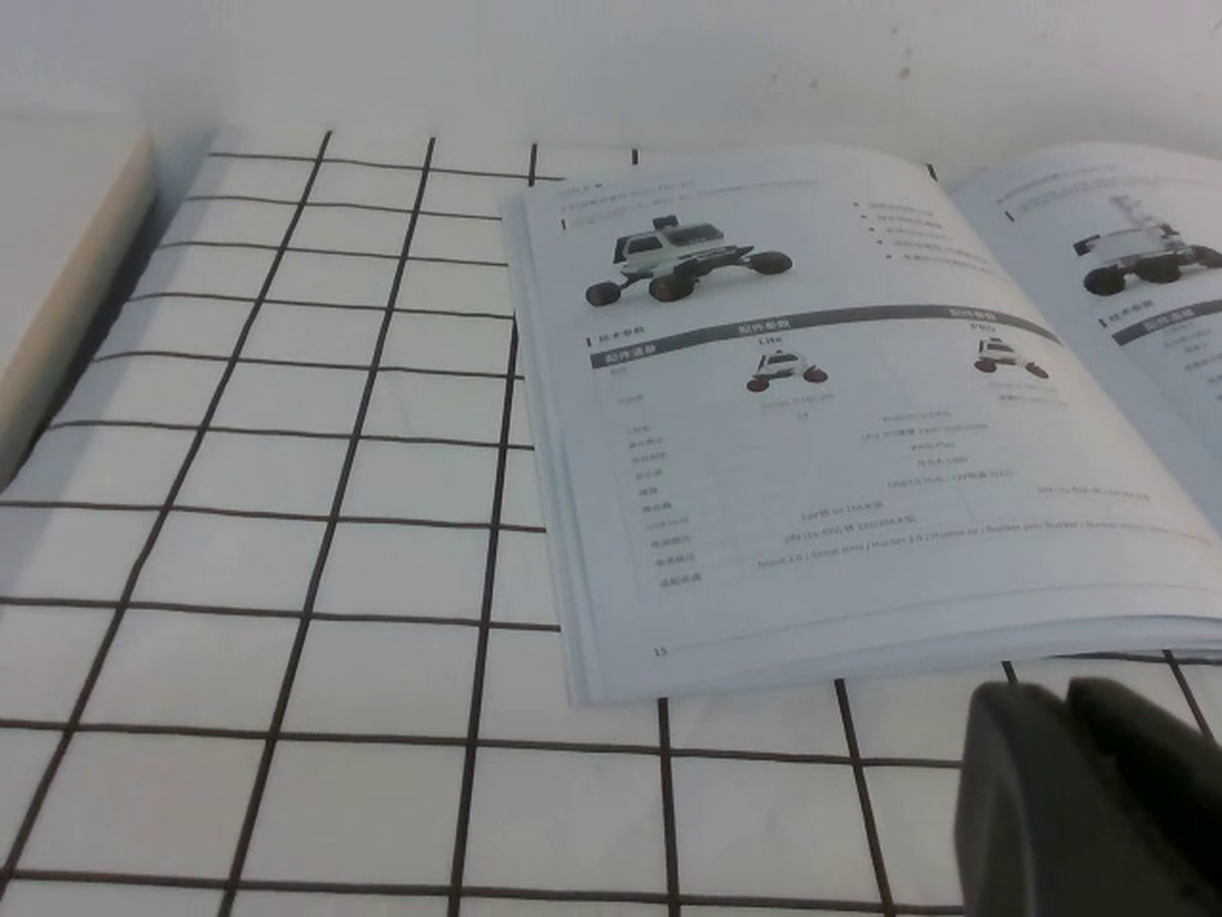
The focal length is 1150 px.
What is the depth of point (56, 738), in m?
0.276
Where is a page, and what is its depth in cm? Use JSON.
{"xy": [821, 440], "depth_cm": 36.4}
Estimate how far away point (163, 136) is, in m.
0.544
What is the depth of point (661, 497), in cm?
34.9
